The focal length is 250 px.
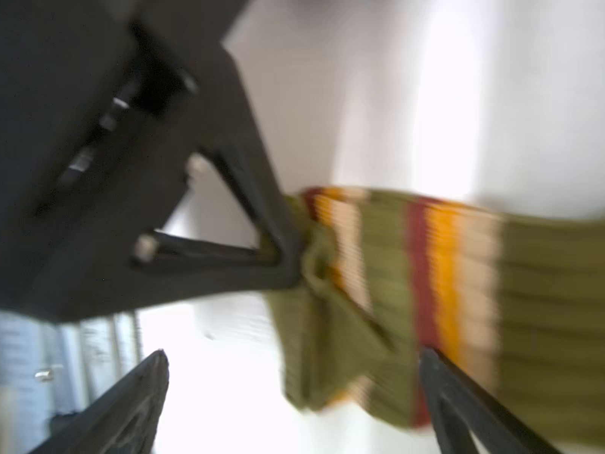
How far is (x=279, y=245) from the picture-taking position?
3.81 inches

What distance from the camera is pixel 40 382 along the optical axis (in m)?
0.182

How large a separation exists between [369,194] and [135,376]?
0.328ft

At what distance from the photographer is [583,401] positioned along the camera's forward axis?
0.311 feet

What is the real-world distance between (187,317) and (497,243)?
152 mm

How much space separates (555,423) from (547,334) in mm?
33

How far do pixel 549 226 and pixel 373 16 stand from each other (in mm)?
96

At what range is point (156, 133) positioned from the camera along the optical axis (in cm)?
5.0

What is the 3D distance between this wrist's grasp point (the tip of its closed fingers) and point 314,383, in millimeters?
29

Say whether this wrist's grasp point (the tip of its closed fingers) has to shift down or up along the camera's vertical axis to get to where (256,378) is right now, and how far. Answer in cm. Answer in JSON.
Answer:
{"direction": "down", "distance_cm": 3.0}

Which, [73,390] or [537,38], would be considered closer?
[537,38]

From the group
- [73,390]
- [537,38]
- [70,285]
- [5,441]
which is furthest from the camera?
[5,441]

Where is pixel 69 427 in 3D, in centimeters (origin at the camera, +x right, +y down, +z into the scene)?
(-6.5, 5.2, 7.0)

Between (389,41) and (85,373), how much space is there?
0.257 m

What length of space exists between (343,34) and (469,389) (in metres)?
0.127

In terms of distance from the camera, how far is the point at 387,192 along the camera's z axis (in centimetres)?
10.5

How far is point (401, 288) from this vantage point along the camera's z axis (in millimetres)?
103

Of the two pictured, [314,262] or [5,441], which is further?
[5,441]

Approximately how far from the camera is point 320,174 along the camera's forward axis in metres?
0.114

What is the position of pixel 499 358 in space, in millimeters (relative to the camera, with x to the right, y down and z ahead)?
(74, 46, 99)

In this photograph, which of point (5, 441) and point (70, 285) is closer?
point (70, 285)

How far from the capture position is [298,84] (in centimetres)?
10.9

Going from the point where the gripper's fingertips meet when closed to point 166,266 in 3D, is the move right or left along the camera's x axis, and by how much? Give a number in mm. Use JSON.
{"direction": "left", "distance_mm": 32}

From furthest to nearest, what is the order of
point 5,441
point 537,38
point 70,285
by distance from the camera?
point 5,441 > point 537,38 > point 70,285

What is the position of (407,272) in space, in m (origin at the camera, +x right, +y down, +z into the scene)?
(0.041, 0.017, 0.102)

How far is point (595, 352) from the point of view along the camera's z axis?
3.62 inches

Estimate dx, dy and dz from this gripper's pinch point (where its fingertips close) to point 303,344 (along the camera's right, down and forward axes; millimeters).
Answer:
(4, 0, 18)
